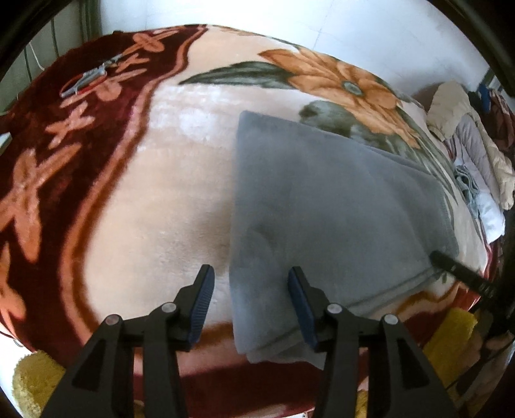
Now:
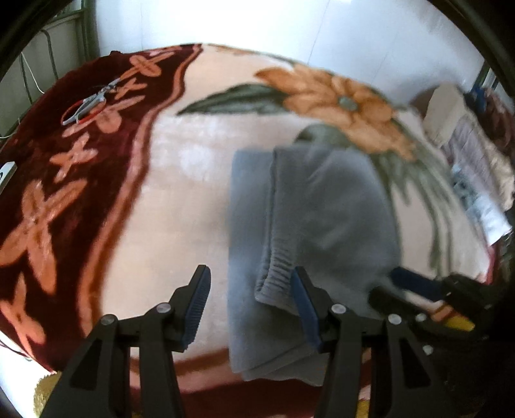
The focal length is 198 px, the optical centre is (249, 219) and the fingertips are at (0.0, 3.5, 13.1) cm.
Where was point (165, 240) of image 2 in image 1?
[158, 199]
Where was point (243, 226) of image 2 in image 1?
[247, 185]
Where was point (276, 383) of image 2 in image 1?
[283, 366]
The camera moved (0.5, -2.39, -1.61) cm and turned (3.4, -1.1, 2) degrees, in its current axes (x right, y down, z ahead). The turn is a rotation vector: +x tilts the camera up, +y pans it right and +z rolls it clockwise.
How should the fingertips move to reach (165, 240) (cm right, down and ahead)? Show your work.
Same point in image 1: (158, 199)
Lens distortion: too large to triangulate
Estimated depth ≈ 16.1 cm
Right of the camera ≈ -7.4 cm
Down from the camera ≈ 1.9 cm
Offset = (right, down, depth) − fingertips = (-7.4, 1.9, 16.1) − (0.0, 3.5, 13.1) = (-7.4, -1.6, 3.0) cm
Would closing now pinch that exact spot? no
